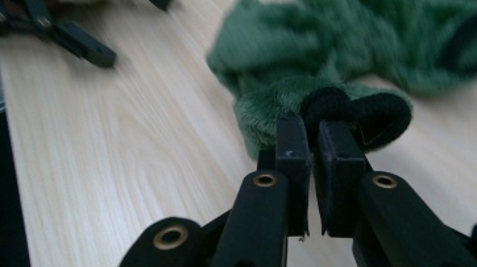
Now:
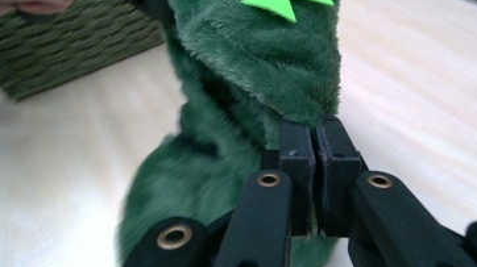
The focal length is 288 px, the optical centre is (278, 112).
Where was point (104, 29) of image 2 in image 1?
out of view
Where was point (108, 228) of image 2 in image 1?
[193, 81]
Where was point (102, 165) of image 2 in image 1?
[177, 36]
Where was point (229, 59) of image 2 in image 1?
moved
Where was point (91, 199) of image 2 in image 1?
[172, 61]
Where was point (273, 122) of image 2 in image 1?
moved
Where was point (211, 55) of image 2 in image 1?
moved
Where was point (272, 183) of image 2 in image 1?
on the gripper
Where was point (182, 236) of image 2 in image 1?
on the gripper
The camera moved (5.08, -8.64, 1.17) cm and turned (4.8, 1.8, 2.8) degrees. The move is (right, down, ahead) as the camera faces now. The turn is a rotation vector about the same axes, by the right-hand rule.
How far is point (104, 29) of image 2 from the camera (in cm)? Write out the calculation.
Match in image 1: out of view, so can't triangulate
Estimated depth ≈ 30.6 cm
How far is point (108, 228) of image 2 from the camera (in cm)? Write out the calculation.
Match in image 1: (193, 81)
Lens distortion: small
Corrected for the turn = (193, 81) rotated by (-4.8, -1.8, -2.8) degrees = (183, 109)
Parallax in y = 109 − 228 = -119 px
Pixels from centre = 109 − 112 = -3 px
Depth = (focal length × move down − pixels from centre × move ahead) / parallax = (288 × (-8.64) − (-3) × 1.17) / (-119) = (-2488.32 − (-3.51)) / (-119) = -2484.81 / (-119) = 20.9 cm
